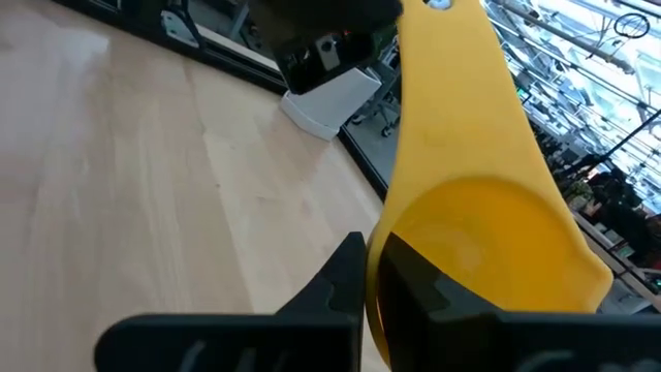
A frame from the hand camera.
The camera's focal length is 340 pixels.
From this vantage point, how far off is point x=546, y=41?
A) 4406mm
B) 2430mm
A)

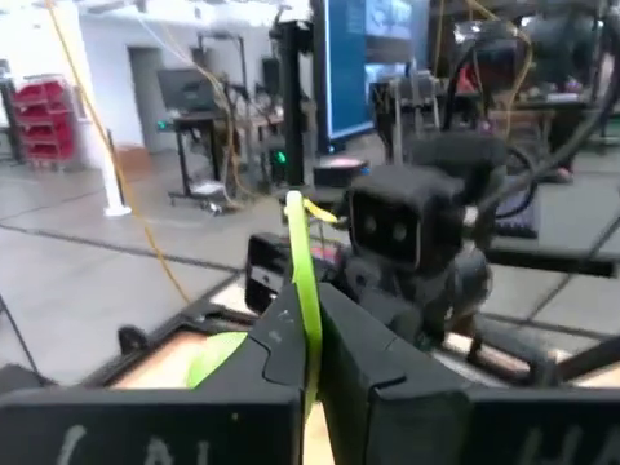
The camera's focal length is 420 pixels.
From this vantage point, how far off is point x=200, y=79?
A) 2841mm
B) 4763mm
B)

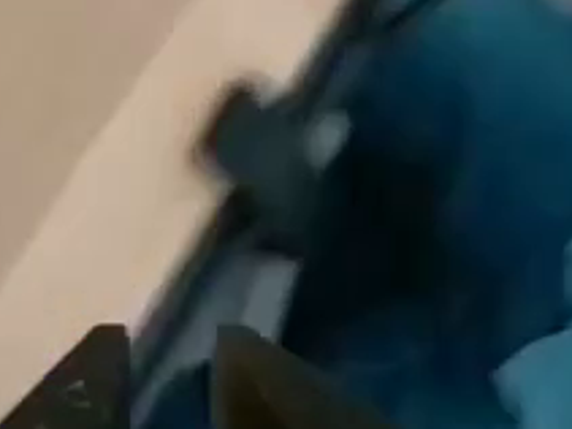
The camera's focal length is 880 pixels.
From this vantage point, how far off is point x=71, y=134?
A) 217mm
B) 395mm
A)

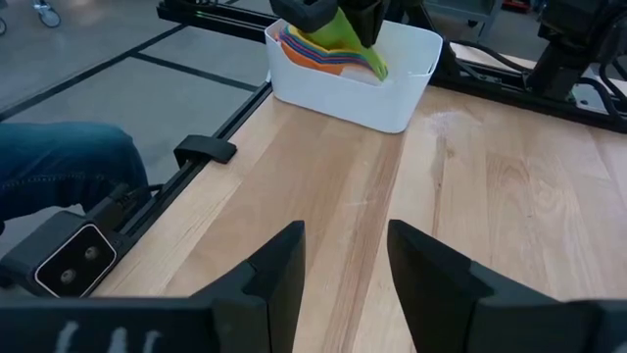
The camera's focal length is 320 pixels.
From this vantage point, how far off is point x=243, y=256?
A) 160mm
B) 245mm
B)

